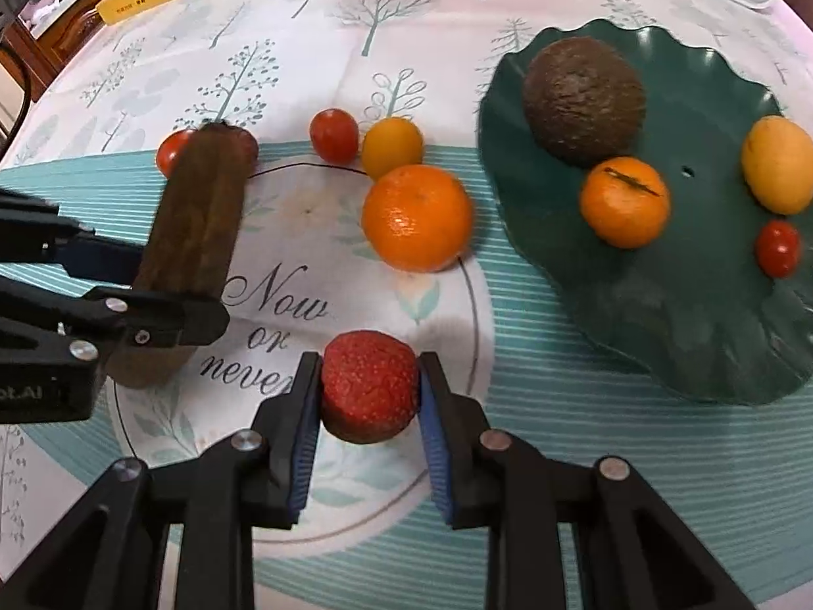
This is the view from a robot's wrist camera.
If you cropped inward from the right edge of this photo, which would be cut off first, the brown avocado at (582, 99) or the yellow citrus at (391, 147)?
The brown avocado

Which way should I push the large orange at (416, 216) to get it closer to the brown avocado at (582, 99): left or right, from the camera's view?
Right

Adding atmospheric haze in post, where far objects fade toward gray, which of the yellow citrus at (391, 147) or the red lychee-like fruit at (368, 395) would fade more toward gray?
The yellow citrus

